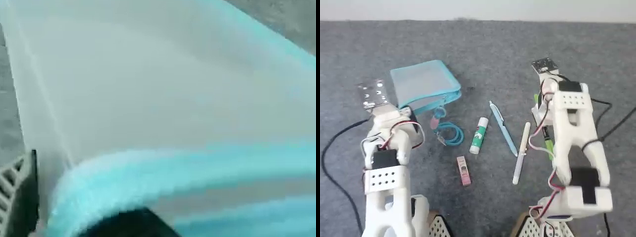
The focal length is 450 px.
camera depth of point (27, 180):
114 mm
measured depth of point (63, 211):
96 mm
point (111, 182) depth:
100 mm
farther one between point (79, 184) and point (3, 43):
point (3, 43)
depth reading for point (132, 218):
100 mm
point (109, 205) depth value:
96 mm
